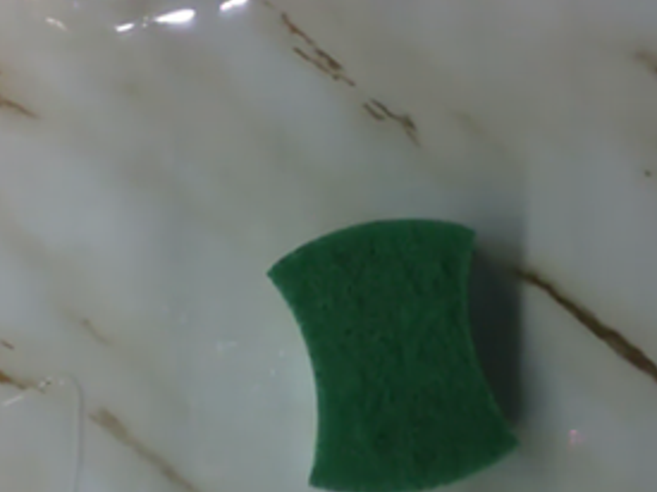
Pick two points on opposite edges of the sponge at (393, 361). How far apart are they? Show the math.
True span ~ 9.9 cm
Edges: (366, 226), (419, 490)
Span in pixels = sqrt((419 - 366)**2 + (490 - 226)**2) = 269 px
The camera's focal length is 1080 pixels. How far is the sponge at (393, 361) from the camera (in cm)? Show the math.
Depth = focal length * true span / span in pixels = 1080 * 9.9 / 269 = 39.7 cm
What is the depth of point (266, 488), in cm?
42.3
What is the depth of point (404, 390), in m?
0.40
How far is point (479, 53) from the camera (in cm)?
42.8
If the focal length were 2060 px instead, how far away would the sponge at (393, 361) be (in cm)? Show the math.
Depth = focal length * true span / span in pixels = 2060 * 9.9 / 269 = 75.8 cm
